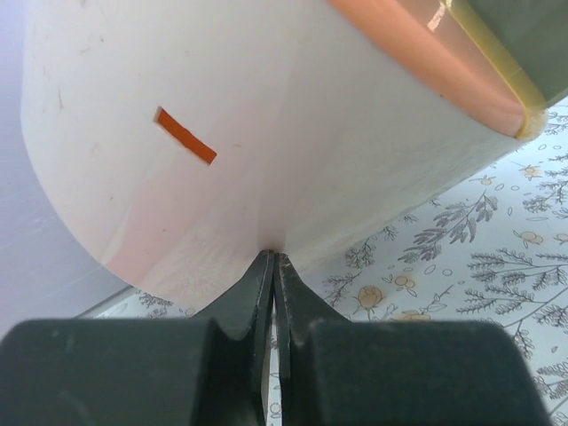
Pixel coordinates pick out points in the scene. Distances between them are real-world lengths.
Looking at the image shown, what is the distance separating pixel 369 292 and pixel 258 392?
0.198 meters

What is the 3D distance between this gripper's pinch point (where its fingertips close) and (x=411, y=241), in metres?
0.164

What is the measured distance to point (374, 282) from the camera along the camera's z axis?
0.824ft

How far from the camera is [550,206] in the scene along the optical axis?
0.269 meters

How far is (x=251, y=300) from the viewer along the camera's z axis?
0.091m

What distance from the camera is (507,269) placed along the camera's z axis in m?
0.234

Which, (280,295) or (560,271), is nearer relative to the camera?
(280,295)

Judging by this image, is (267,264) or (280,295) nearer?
(280,295)

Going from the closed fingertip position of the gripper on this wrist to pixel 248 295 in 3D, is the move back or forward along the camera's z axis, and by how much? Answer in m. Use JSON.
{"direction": "back", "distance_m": 0.055}

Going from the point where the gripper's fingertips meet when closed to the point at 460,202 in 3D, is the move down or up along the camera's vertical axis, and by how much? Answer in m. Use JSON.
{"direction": "up", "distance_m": 0.030}

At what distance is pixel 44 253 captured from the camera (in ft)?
0.934

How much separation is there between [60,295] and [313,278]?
222 millimetres

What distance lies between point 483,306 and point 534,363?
0.040 m

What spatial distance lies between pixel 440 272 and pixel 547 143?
204 mm

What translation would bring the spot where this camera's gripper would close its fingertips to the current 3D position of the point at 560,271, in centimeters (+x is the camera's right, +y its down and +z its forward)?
(18.6, 1.8, 7.4)

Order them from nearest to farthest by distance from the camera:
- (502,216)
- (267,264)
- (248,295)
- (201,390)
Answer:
(201,390)
(248,295)
(267,264)
(502,216)

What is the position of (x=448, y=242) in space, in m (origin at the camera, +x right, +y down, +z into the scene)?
(0.131, 0.020, 0.264)

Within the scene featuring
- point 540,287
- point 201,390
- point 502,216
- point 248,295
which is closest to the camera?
point 201,390

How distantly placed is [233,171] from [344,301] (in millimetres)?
166

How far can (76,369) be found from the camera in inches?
1.22

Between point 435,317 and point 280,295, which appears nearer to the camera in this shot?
point 280,295

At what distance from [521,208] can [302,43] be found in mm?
274

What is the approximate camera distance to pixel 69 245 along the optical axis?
293 mm

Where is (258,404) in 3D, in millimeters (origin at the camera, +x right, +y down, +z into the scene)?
(-4, 37, 68)

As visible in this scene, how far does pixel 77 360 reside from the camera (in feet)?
0.103

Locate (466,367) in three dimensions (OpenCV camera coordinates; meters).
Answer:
(0.017, 0.014, 0.031)

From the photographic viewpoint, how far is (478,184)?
1.016ft
